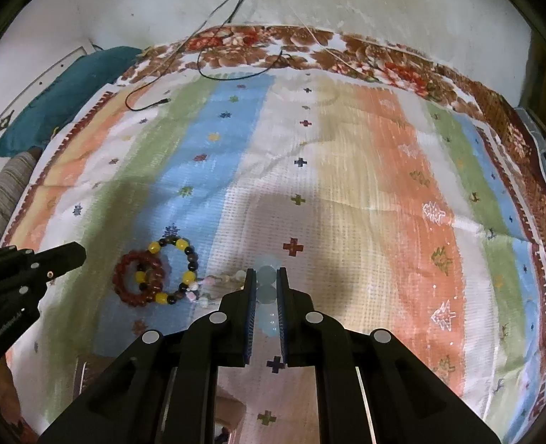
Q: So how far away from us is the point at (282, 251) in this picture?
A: I'd estimate 21.3 cm.
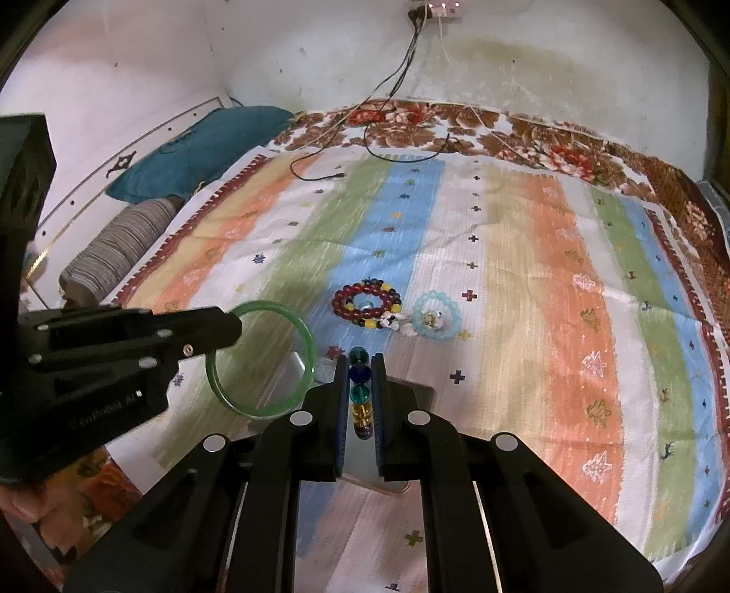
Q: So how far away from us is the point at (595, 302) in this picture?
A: I'd estimate 30.4 cm.
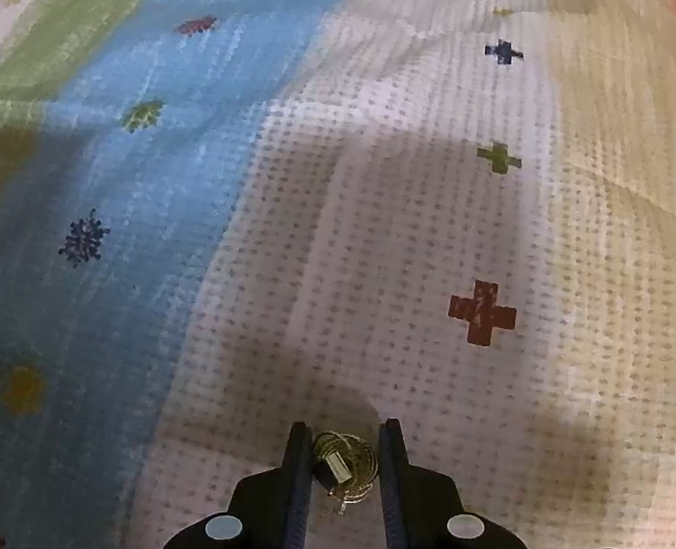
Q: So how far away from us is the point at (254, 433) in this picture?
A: I'd estimate 12.1 cm.
